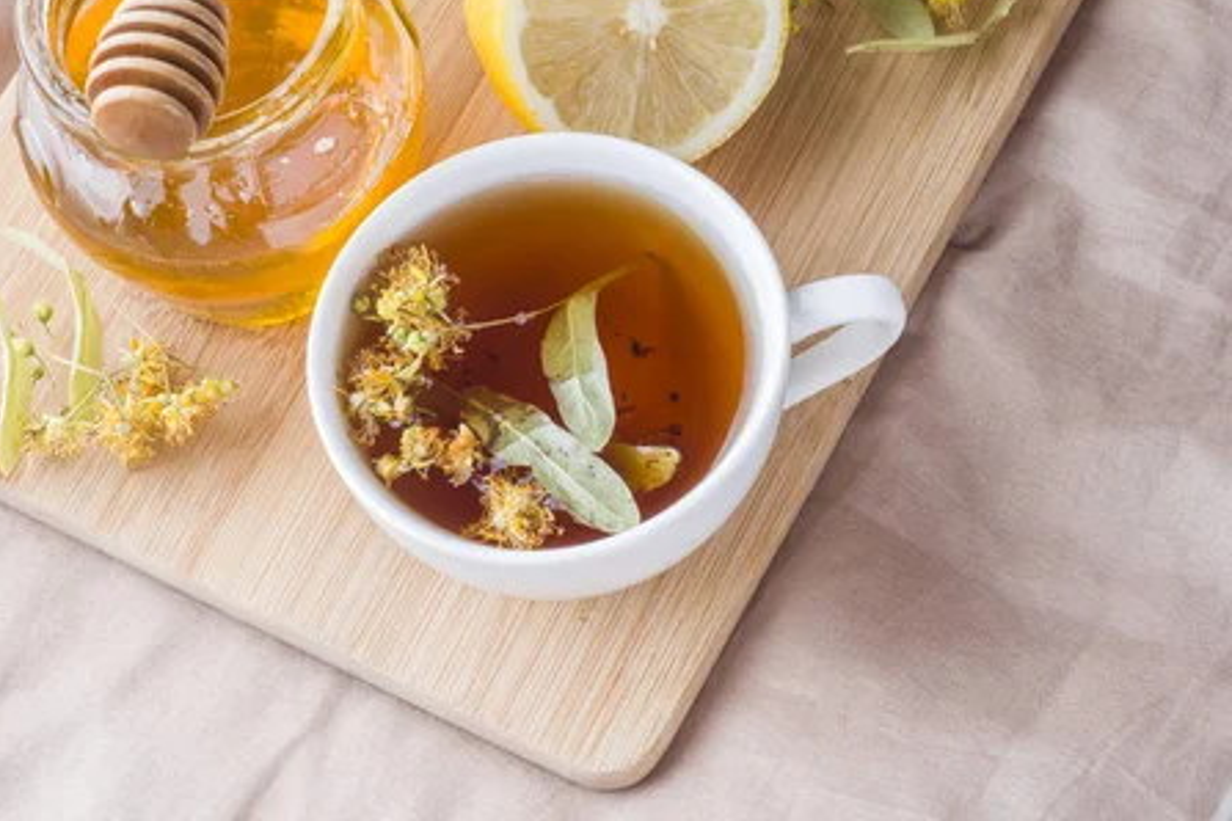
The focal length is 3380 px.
[request] the white ceramic teacup, width
No need to be exact. Say it as you would aloud.
[reply] eighty-seven millimetres
